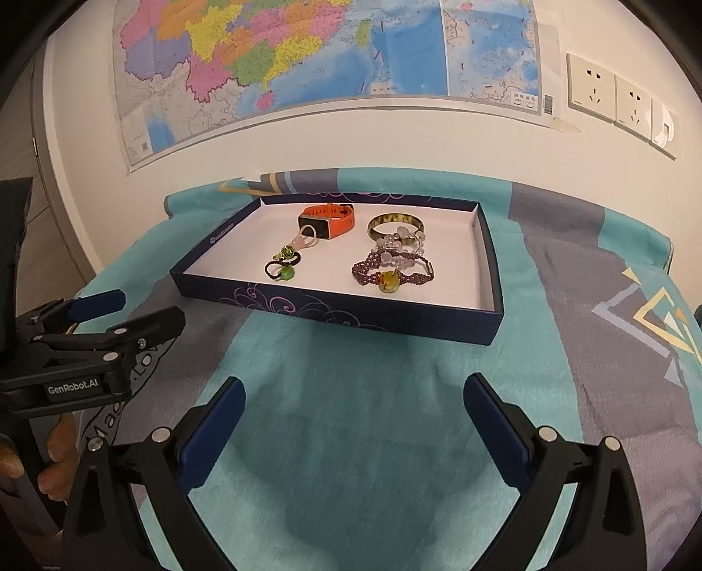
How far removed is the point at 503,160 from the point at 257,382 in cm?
39.5

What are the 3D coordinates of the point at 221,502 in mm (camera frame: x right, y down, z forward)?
(-72, 110, 105)

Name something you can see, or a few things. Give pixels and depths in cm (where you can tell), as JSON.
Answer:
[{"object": "orange smartwatch", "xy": [330, 222], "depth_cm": 27.6}, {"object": "dark blue box lid", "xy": [342, 318], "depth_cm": 19.1}, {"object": "tortoiseshell bangle", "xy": [394, 223]}, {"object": "purple bead bracelet", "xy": [390, 275]}]

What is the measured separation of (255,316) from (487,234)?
0.221 meters

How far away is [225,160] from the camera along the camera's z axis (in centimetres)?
41.5

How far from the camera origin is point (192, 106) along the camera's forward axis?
34.5cm

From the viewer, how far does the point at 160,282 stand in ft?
0.900

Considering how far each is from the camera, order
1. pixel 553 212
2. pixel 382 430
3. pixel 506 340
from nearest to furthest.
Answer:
pixel 382 430, pixel 506 340, pixel 553 212

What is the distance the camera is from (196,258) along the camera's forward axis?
0.859ft

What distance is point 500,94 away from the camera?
23.4cm

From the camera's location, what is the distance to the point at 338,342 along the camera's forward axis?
0.186m

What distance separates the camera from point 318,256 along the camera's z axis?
268mm

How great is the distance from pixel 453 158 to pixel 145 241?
0.556 meters

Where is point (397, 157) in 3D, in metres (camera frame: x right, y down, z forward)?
(0.065, -0.212, 0.344)

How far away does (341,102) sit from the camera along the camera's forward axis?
0.308m

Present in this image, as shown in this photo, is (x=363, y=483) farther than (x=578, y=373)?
No

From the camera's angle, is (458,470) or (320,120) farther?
(320,120)

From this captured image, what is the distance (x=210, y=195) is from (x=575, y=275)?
1.951ft
